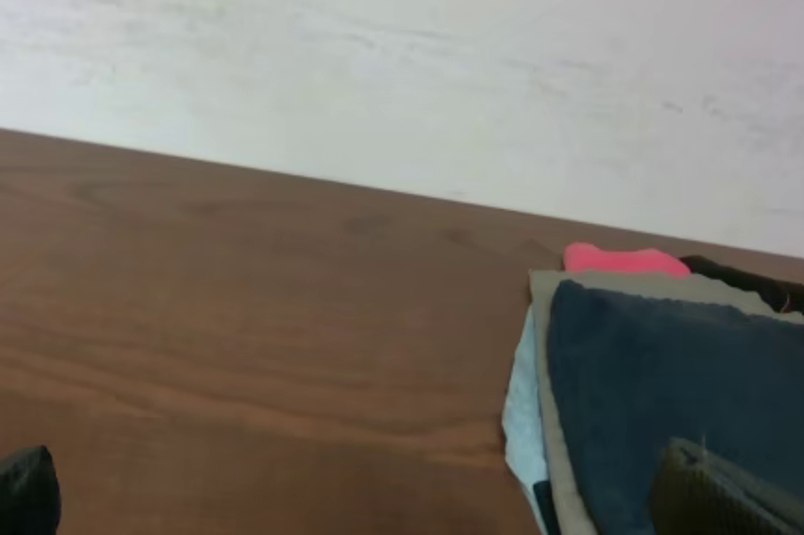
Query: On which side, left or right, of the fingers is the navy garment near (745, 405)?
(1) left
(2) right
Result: 2
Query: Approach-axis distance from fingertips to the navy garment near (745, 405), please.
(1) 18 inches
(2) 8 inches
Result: 2
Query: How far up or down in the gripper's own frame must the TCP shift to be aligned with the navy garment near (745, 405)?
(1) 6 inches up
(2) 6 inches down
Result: 2
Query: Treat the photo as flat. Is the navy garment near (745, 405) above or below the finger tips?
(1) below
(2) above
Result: 2
